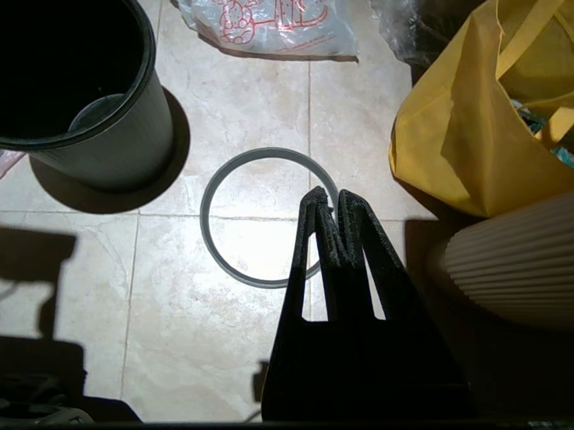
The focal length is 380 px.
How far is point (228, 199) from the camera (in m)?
0.698
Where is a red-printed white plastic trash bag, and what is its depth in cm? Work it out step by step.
Position in the image: (279, 27)
Edges: (191, 28), (351, 28)
Size in the image = 351 − 191 = 160 px
True size ≈ 31.1 cm
Depth = focal length × true size ÷ size in the image = 380 × 31.1 ÷ 160 = 73.9 cm
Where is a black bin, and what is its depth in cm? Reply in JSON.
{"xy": [40, 81], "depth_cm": 59.7}
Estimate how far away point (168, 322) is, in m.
0.639
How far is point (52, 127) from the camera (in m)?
0.647
